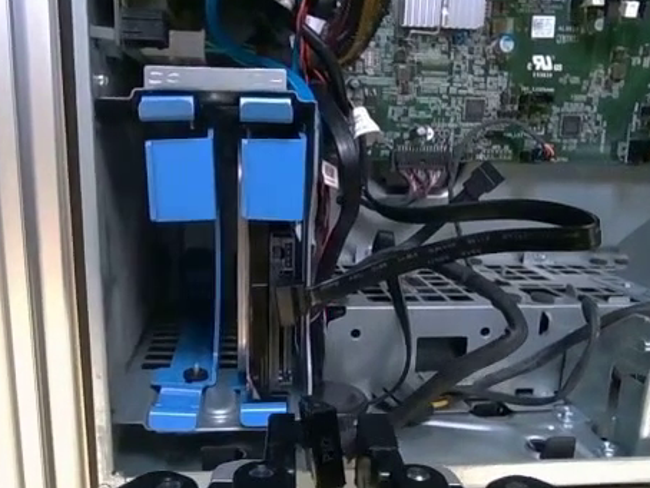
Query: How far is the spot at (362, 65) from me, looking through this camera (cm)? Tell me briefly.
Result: 31.2 centimeters.
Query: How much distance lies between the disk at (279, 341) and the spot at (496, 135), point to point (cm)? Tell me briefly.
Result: My estimate is 20.0 centimeters.
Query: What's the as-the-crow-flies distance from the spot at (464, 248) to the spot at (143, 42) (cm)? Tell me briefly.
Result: roughly 12.5 centimeters
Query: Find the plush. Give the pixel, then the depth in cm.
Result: I can't see the plush here.
